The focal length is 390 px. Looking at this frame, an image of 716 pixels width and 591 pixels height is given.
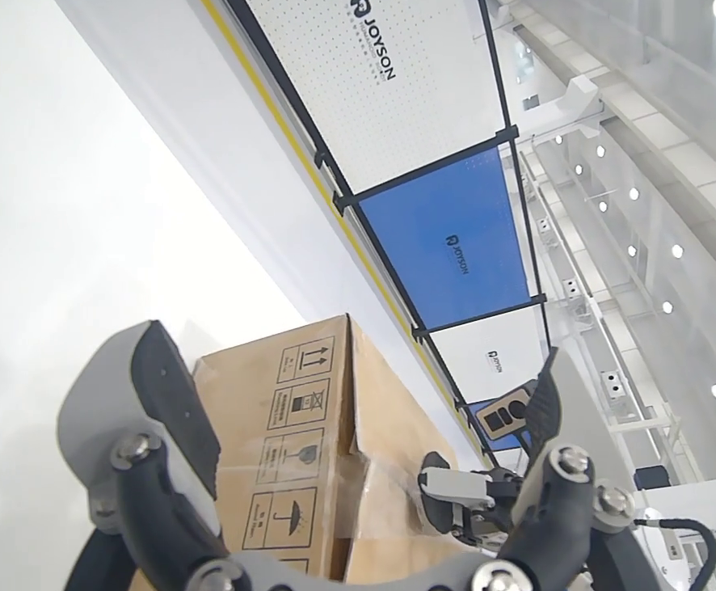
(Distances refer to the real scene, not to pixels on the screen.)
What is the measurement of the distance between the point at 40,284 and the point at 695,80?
24.430 feet

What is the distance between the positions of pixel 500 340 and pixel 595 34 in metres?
6.05

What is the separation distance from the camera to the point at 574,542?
64 millimetres

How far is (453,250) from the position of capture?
3.03m

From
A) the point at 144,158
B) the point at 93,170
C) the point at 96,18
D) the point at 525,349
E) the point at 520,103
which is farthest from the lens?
the point at 520,103

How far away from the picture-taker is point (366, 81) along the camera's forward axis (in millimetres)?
2257

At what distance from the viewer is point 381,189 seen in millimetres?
2691

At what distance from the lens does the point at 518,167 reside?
8.542 feet

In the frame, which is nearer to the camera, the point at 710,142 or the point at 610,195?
the point at 710,142

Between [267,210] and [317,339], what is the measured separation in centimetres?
165.1

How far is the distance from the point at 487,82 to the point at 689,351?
248.11 inches

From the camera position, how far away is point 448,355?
12.374 feet

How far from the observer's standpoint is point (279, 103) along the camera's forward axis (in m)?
2.30

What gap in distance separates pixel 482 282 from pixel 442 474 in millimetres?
3112

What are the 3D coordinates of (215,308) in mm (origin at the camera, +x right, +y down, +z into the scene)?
(-153, 14, 414)

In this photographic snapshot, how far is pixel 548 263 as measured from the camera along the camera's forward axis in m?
6.36

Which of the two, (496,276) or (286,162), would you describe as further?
(496,276)

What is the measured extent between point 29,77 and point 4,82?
0.92 inches

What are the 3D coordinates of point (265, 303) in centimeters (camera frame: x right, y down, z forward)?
(-11.9, 1.1, 50.2)

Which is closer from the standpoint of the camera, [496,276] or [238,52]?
[238,52]

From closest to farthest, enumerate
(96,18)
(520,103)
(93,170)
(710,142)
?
(93,170) → (96,18) → (710,142) → (520,103)

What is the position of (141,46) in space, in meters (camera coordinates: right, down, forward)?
(-0.765, -0.876, 1.390)

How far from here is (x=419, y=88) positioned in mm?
2285
